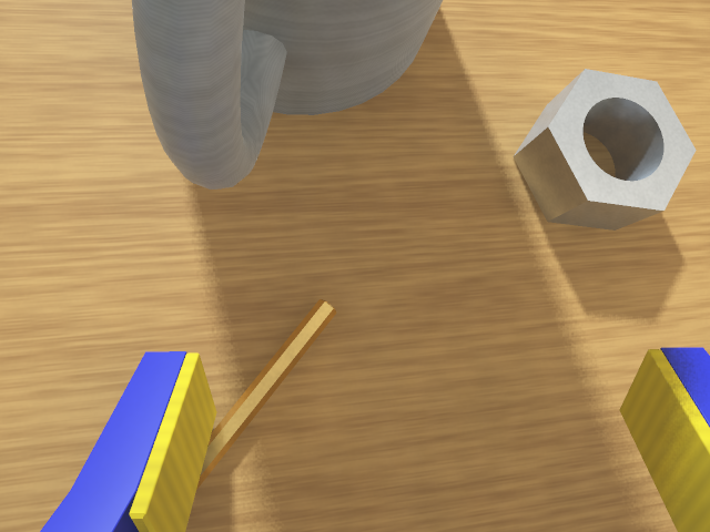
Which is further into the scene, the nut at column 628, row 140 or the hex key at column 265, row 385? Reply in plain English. That's the nut.
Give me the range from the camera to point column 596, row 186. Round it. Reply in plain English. I'd estimate 0.11 metres.
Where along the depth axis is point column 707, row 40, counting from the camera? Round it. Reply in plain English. 0.15 metres, roughly.
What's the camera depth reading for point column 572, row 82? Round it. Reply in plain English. I'd say 0.12 metres.
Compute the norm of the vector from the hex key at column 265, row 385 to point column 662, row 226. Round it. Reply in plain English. Estimated: 0.11 metres.
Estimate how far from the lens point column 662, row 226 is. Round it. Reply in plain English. Roughly 0.13 metres from the viewpoint.
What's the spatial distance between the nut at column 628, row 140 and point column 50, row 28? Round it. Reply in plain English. Somewhere around 0.14 metres.
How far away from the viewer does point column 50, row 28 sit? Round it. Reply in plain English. Close to 0.12 metres.
